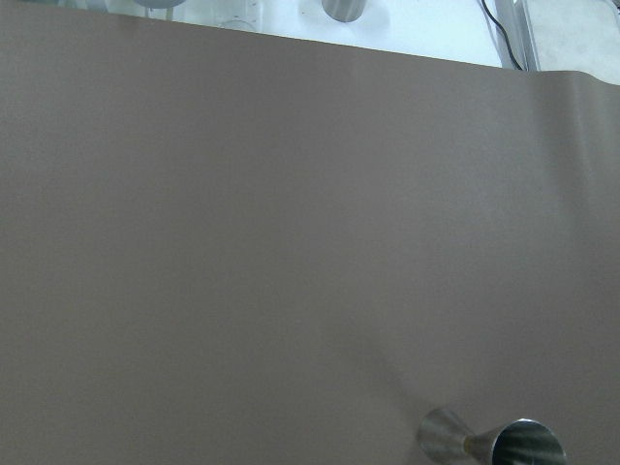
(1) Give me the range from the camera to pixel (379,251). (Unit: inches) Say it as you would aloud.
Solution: Sixteen inches
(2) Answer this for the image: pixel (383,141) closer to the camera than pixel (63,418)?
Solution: No
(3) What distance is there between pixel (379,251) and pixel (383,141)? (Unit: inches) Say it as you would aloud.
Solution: Four inches
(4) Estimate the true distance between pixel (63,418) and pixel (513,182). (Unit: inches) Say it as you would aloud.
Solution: Seventeen inches
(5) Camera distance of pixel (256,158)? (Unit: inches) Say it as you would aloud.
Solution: Sixteen inches
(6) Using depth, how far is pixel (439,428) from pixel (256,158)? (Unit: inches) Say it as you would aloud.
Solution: Eleven inches
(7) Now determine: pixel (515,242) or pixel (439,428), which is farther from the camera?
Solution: Pixel (515,242)
